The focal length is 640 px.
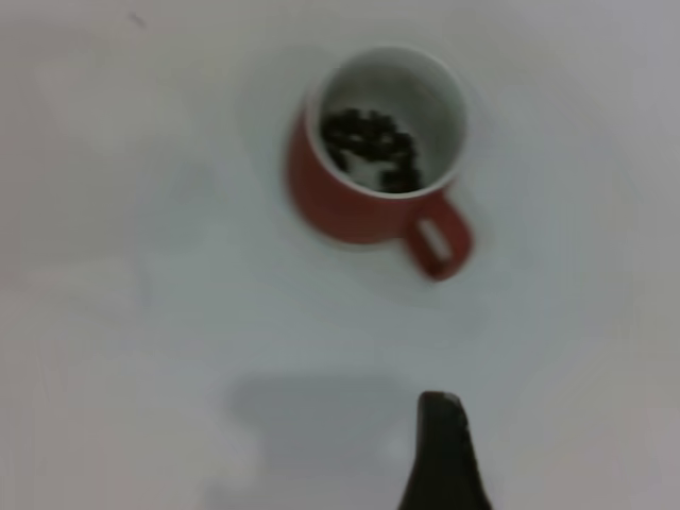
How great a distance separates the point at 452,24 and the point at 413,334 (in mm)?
202

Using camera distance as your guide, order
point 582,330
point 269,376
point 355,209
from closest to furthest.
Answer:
1. point 355,209
2. point 269,376
3. point 582,330

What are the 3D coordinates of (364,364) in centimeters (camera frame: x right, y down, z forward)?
(1.8, 6.0, 37.0)

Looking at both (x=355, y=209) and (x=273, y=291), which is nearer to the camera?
(x=355, y=209)

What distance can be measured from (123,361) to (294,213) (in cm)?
12.6

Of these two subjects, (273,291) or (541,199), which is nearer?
(273,291)

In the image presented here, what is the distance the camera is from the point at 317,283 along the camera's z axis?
0.374 meters

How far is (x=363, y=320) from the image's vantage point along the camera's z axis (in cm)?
37.5

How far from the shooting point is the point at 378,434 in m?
0.365

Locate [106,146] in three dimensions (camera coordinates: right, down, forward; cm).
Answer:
(-12.9, -6.5, 36.9)

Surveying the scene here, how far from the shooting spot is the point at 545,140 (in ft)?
1.364

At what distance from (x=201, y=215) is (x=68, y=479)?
15.5 cm

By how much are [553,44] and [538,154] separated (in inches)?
3.08

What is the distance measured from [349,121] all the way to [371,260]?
0.082 m

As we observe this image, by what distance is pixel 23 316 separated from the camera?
1.126ft

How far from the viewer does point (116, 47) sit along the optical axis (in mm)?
380

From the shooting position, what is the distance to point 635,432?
1.289 ft

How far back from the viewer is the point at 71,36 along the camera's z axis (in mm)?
375

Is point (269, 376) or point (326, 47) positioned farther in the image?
point (326, 47)

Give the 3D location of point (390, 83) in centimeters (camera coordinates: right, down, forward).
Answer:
(3.1, -9.7, 35.5)

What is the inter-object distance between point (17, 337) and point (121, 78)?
0.514 ft

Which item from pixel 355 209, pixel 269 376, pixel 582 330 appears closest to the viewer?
pixel 355 209

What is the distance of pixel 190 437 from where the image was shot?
34.6cm
